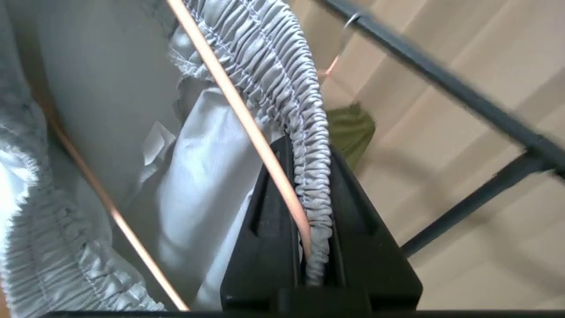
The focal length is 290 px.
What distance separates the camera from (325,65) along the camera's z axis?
65.6 cm

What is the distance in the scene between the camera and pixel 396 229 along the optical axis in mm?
801
